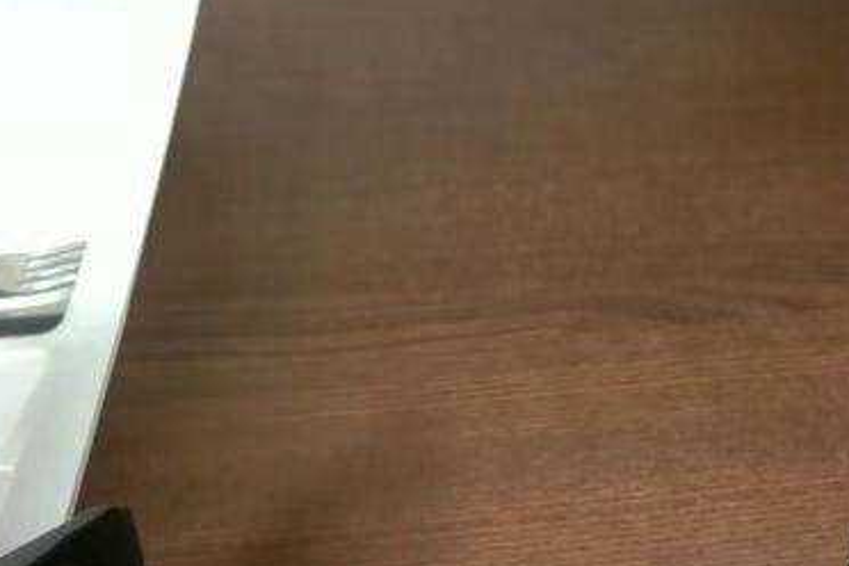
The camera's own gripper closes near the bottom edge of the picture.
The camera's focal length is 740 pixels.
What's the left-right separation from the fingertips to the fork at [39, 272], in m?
left: 0.180 m
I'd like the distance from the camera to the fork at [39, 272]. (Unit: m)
0.294 m
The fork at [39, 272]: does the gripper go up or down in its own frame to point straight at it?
down
